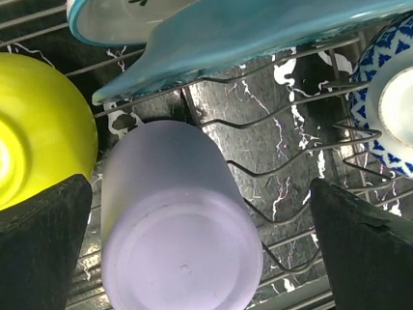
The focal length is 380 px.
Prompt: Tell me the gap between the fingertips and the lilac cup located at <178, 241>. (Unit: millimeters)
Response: The gap is 24 mm.

